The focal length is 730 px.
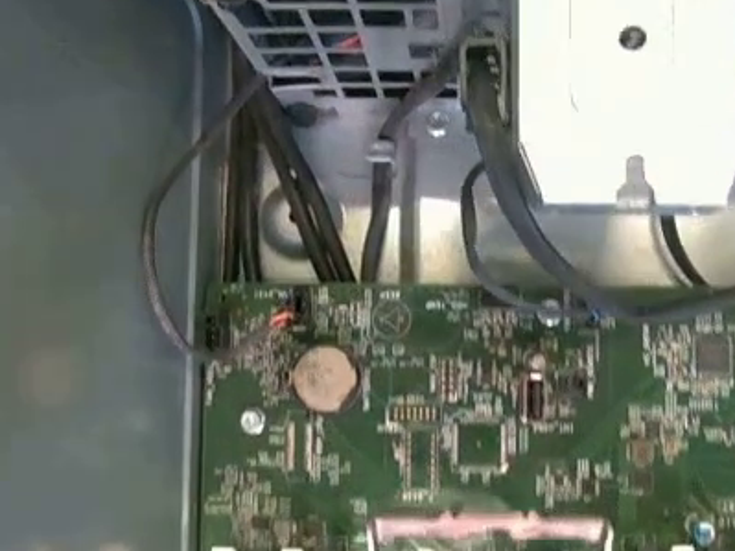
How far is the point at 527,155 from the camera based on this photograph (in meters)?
0.152

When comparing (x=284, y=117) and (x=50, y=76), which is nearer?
(x=50, y=76)

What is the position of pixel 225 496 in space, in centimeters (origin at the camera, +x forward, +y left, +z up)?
(23.5, 4.5, -7.0)

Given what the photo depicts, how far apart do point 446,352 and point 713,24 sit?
0.122 meters

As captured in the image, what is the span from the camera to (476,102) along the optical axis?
169 millimetres

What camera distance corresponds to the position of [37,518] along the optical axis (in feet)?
0.486

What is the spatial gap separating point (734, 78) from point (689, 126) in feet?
0.047

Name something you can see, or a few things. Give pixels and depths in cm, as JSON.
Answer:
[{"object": "cpu cover", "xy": [492, 546], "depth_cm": 21.8}, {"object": "green board", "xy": [472, 397], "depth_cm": 22.8}]

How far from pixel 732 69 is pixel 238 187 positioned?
16.4cm

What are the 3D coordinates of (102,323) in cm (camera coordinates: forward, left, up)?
(17.9, 6.2, -1.1)

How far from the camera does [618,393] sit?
22.2 cm

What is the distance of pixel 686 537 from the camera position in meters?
0.213

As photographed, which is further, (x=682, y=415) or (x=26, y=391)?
(x=682, y=415)

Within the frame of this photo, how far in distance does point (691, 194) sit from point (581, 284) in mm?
45

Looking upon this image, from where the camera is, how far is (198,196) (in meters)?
0.239

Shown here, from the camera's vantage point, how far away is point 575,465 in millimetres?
221

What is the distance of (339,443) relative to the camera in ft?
0.759

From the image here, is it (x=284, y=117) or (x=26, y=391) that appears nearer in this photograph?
(x=26, y=391)
